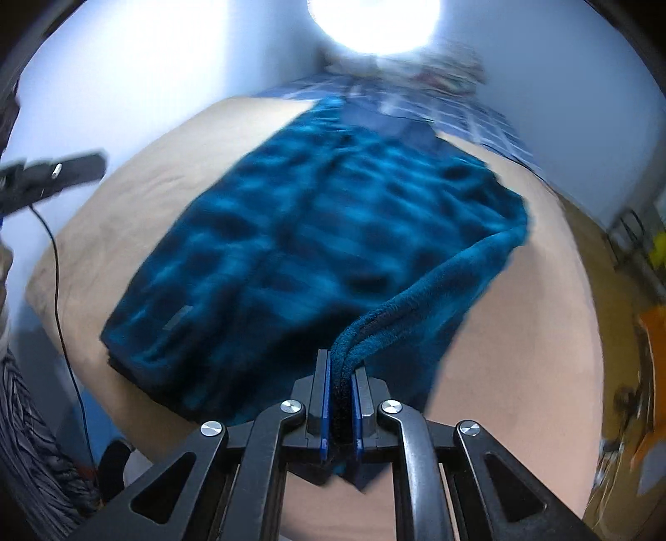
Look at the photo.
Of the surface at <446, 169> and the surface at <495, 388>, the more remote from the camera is the surface at <446, 169>.
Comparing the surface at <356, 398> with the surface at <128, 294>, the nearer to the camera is the surface at <356, 398>.
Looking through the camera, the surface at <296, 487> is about 16.2 cm away.
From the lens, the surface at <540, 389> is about 20.6 cm away.
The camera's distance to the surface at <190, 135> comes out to 41.6 cm.
